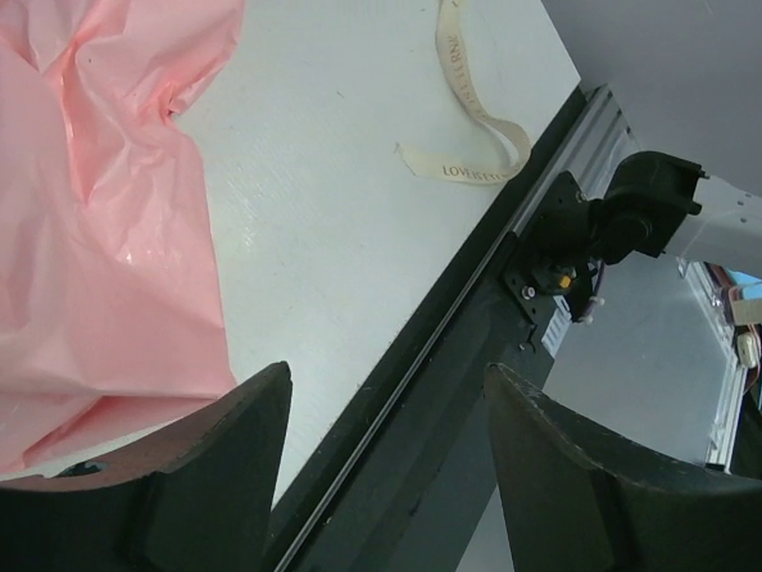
### Which is the shorter reach from the fingertips, the paper at column 94, row 217 or the ribbon at column 472, row 98?
The paper, it's closer.

